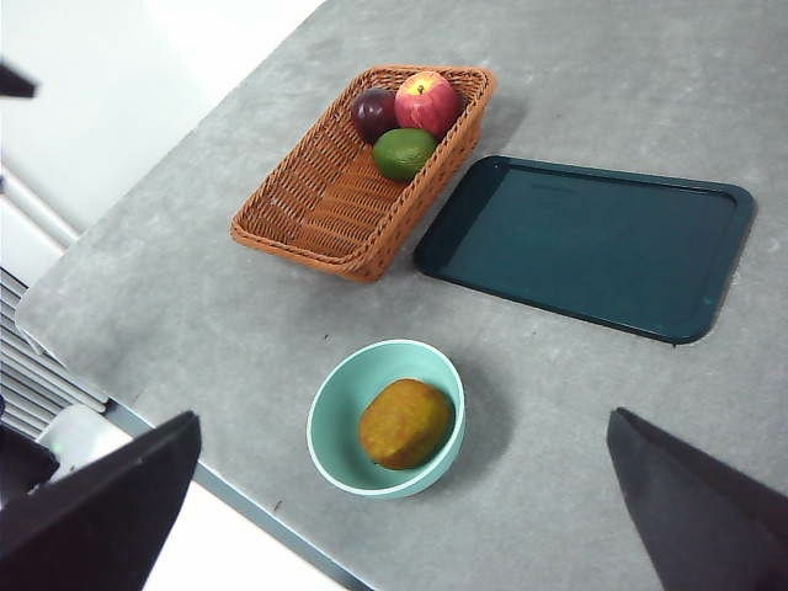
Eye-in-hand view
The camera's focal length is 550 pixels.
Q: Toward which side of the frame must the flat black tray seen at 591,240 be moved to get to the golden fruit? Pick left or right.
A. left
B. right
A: A
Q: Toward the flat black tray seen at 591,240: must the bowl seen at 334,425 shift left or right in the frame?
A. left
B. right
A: B
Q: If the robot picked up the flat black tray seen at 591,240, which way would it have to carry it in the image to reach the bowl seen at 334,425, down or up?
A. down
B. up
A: A
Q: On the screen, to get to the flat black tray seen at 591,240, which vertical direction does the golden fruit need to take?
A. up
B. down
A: A
